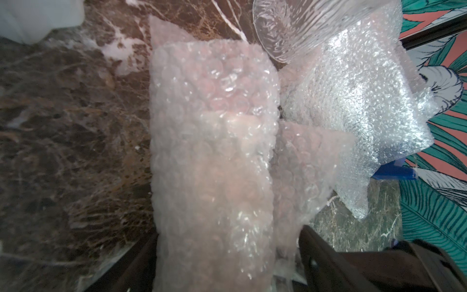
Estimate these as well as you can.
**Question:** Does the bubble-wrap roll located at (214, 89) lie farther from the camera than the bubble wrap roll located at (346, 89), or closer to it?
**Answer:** closer

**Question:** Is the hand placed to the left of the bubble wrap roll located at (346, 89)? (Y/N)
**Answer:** Y.

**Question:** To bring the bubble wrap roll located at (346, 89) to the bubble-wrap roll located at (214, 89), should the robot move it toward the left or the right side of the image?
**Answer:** left

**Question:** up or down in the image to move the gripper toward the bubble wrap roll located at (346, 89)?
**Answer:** up

